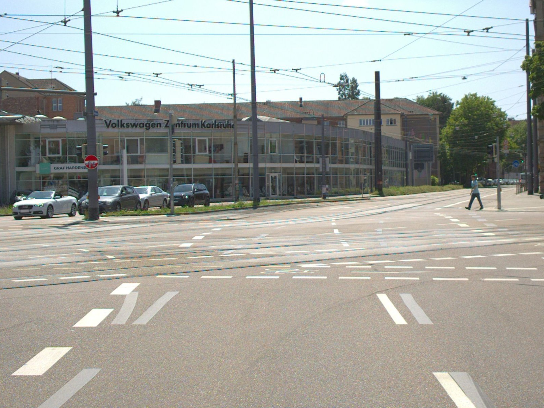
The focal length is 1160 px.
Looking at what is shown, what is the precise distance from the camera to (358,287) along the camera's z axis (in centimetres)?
1599

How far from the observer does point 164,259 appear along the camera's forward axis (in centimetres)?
2117

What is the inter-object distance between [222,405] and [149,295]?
22.3 feet

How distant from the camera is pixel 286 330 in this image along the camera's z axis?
12.0 metres

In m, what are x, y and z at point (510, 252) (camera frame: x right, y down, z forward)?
(4.47, 0.90, 21.84)

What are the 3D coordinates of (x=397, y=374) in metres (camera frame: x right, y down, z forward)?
(1.01, 1.37, 9.41)

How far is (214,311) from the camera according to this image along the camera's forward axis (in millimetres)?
13416

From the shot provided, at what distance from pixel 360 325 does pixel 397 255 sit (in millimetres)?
9038

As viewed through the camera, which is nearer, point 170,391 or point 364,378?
point 170,391

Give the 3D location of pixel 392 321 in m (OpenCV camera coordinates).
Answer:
(1.29, 1.26, 12.52)

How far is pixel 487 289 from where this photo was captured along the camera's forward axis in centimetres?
1578

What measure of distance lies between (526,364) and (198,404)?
127 inches

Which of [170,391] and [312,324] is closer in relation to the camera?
[170,391]

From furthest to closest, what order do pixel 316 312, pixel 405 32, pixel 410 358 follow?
pixel 405 32
pixel 316 312
pixel 410 358

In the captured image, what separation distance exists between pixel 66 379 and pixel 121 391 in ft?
2.31

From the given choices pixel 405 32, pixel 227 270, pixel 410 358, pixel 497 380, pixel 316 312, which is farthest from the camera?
pixel 405 32

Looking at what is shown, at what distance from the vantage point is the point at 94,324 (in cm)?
1248

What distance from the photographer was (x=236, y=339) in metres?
11.4

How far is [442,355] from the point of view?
10410 millimetres

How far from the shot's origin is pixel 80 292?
15.4 metres

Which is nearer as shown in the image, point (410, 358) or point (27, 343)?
point (410, 358)

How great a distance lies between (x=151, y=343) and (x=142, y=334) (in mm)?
574

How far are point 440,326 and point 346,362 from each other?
250 cm
